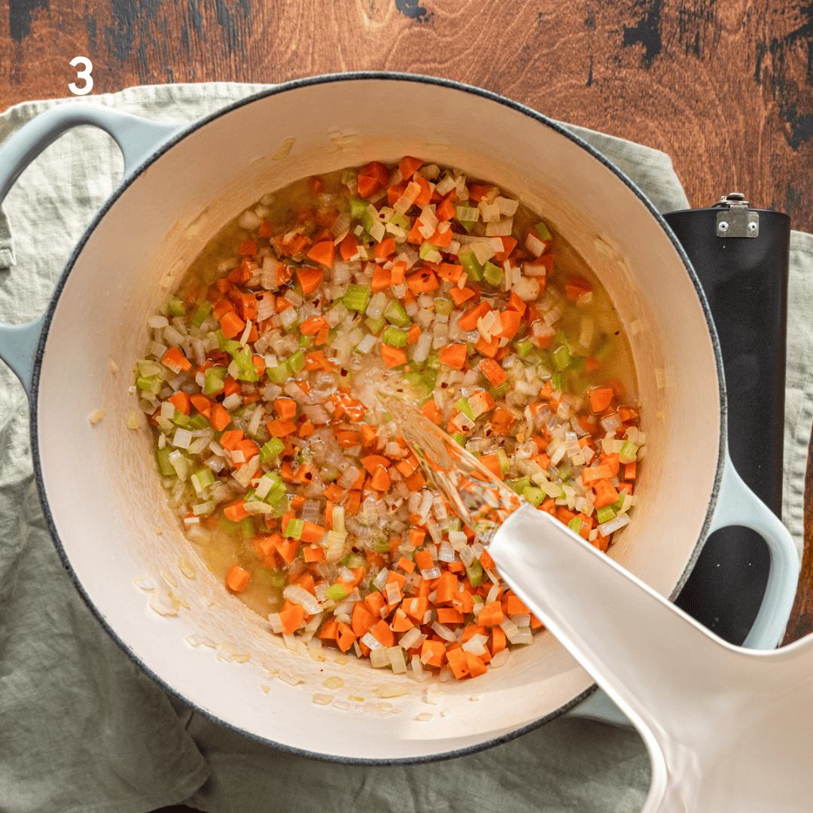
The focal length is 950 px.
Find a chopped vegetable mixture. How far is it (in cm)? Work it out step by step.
Position in the image: (338, 446)
Endpoints: (338, 649), (432, 165)
Span in pixels = √((432 - 338)² + (649 - 165)²) = 493 px
Actual span ≈ 21.7 cm
Distance from the camera = focal length × actual span / span in pixels = 950 × 21.7 / 493 = 41.8 cm
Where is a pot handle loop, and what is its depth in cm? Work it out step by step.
Position in the image: (774, 588)
Endpoints: (626, 724), (780, 522)
Span in pixels = √((780 - 626)² + (724 - 522)²) = 254 px
Actual span ≈ 9.3 cm
Distance from the camera = focal length × actual span / span in pixels = 950 × 9.3 / 254 = 34.8 cm
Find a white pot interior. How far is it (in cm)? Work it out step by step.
Position in the image: (129, 464)
Endpoints: (94, 601), (626, 186)
Span in pixels = √((626 - 94)² + (601 - 186)²) = 675 px
Actual span ≈ 27.3 cm
Distance from the camera = focal length × actual span / span in pixels = 950 × 27.3 / 675 = 38.4 cm
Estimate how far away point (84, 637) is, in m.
0.416
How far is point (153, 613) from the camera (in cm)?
39.0
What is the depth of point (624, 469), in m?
0.414
